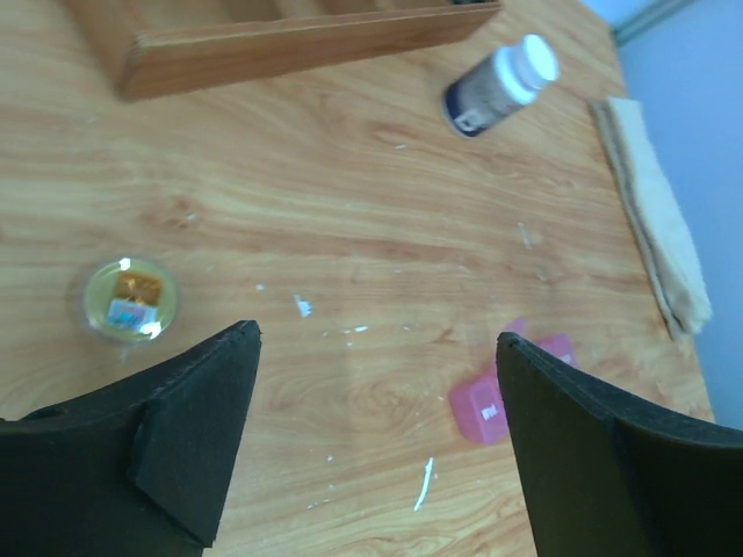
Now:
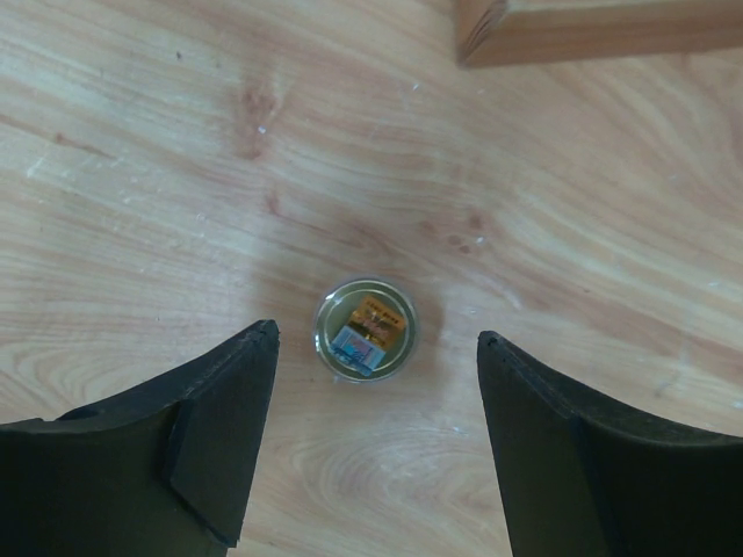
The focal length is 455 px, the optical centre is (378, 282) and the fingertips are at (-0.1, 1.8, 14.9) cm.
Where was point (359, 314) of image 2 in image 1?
[121, 287]
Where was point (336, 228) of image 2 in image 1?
[69, 237]
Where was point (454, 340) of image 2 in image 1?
[207, 291]
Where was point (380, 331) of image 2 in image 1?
[145, 293]
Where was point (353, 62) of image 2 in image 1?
[27, 108]
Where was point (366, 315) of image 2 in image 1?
[126, 286]
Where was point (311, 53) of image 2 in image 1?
out of view
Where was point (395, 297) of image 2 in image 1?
[145, 268]
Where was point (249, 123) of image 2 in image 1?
out of view
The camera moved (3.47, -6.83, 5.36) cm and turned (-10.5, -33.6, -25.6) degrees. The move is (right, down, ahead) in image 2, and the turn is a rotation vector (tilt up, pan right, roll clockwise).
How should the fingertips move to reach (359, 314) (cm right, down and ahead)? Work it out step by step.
In image 1: (121, 287)
Lens distortion: small
Without the rotation = (121, 287) rotated by (10.5, 33.6, 25.6) degrees = (439, 163)
Disparity in y = 163 - 314 = -151 px
Pixels from centre = 163 - 282 = -119 px
Depth = (focal length × move down - pixels from centre × move ahead) / disparity = (455 × (-6.83) - (-119) × 5.36) / (-151) = (-3107.65 - (-637.84)) / (-151) = -2469.81 / (-151) = 16.4 cm
Right of the camera = (x - centre x) × depth / focal length = (359 - 378) × 16.4 / 455 = -0.7 cm
Down from the camera = (y - centre y) × depth / focal length = (314 - 282) × 16.4 / 455 = 1.2 cm
From the fingertips = (right, down, depth) - fingertips = (-0.7, 1.2, 16.4) - (-0.1, 1.8, 14.9) = (-0.6, -0.6, 1.5) cm
Between the fingers? maybe
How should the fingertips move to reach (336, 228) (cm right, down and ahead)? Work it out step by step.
In image 1: (69, 237)
Lens distortion: small
Without the rotation = (69, 237) rotated by (10.5, 33.6, 25.6) degrees = (419, 105)
Disparity in y = 105 - 228 = -123 px
Pixels from centre = 105 - 282 = -177 px
Depth = (focal length × move down - pixels from centre × move ahead) / disparity = (455 × (-6.83) - (-177) × 5.36) / (-123) = (-3107.65 - (-948.72)) / (-123) = -2158.93 / (-123) = 17.6 cm
Right of the camera = (x - centre x) × depth / focal length = (336 - 378) × 17.6 / 455 = -1.6 cm
Down from the camera = (y - centre y) × depth / focal length = (228 - 282) × 17.6 / 455 = -2.1 cm
From the fingertips = (right, down, depth) - fingertips = (-1.6, -2.1, 17.6) - (-0.1, 1.8, 14.9) = (-1.5, -3.9, 2.7) cm
Between the fingers? no
